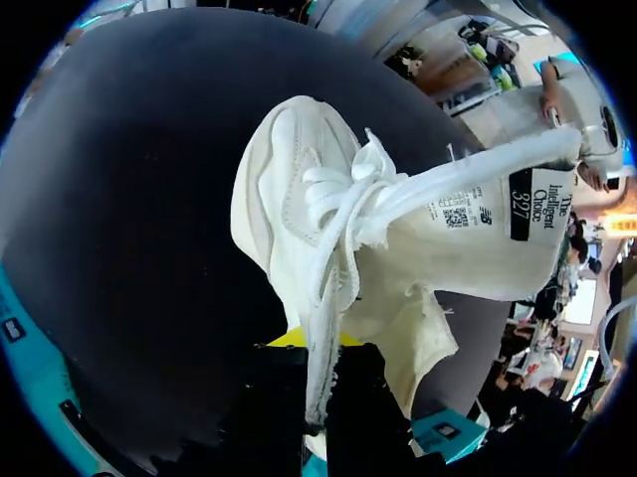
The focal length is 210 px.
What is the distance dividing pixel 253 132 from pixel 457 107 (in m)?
2.013

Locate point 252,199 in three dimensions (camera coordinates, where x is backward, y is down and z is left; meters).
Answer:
(-0.117, -0.026, 0.037)

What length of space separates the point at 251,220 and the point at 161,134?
17.7 cm

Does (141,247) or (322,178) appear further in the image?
(141,247)

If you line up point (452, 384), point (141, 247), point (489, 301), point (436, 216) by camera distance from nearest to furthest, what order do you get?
point (436, 216), point (141, 247), point (452, 384), point (489, 301)

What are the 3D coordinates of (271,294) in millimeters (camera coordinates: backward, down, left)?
(-202, 51, 45)

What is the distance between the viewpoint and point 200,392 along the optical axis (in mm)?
167

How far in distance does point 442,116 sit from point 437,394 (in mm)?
580

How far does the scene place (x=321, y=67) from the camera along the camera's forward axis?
0.231m

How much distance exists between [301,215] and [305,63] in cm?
27.9

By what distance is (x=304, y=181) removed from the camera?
0.337 ft

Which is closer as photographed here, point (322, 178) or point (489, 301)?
point (322, 178)

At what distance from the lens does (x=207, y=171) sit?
0.183m

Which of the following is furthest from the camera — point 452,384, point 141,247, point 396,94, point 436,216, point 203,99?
point 452,384

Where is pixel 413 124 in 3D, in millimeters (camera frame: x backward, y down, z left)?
(-284, -199, -162)

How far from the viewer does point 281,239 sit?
107 millimetres

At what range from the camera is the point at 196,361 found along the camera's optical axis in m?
0.170

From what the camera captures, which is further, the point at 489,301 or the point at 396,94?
the point at 489,301

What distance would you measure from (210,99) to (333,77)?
0.582 feet

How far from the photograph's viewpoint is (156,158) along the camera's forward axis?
0.531 feet

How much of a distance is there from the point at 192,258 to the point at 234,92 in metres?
0.197

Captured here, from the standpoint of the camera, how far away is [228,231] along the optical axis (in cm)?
18.9

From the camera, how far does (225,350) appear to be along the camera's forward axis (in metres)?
0.182
